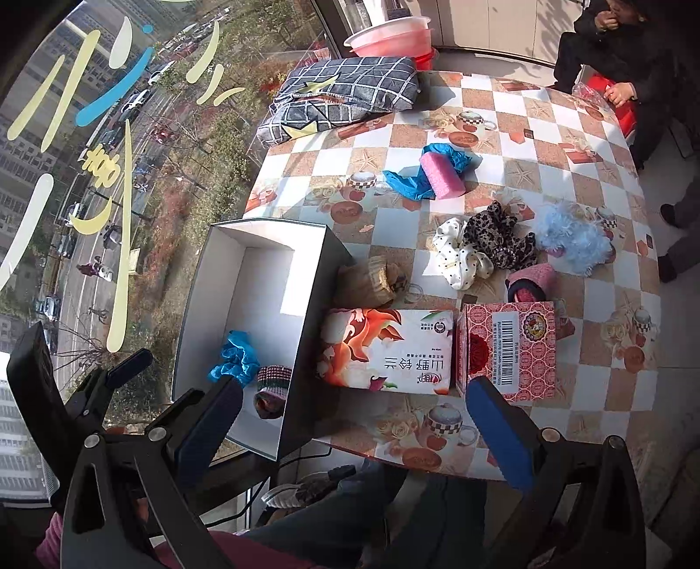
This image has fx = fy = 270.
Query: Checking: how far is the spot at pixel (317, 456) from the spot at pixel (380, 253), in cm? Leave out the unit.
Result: 82.0
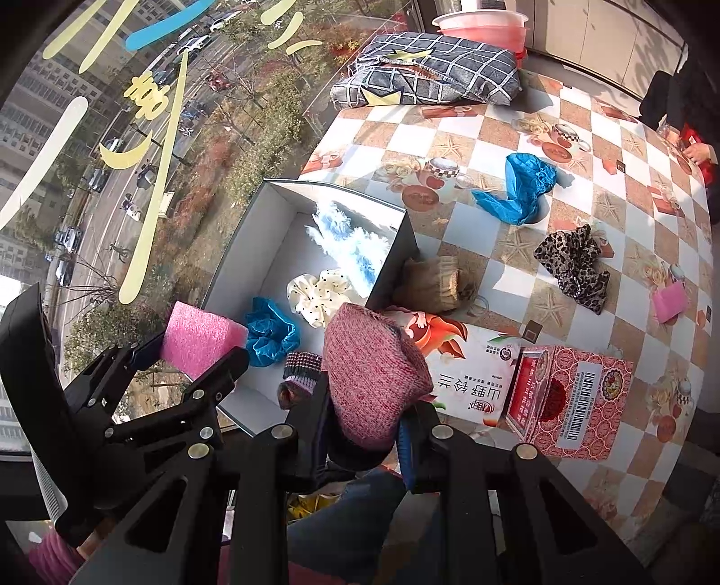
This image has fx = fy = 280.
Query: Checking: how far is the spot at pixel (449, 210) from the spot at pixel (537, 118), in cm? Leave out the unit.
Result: 26.0
